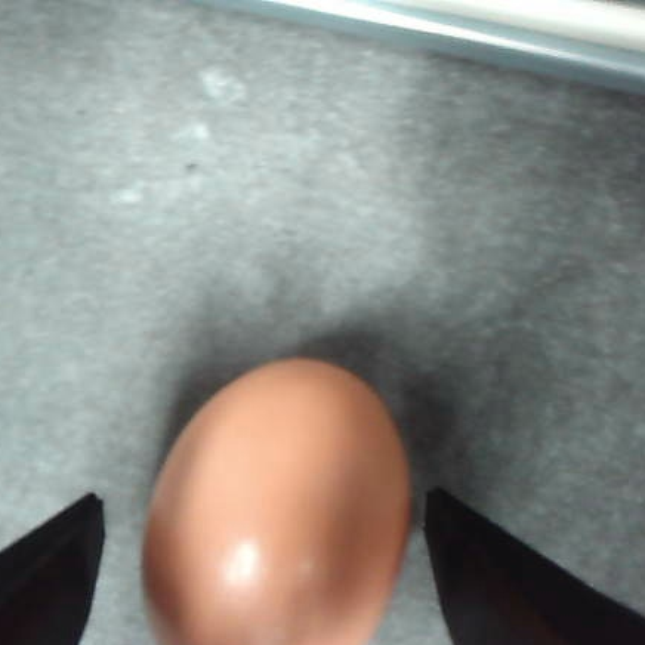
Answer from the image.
(1) Estimate the distance between the camera and the egg. Answer in a sentence.
Solution: Its depth is about 3.9 inches.
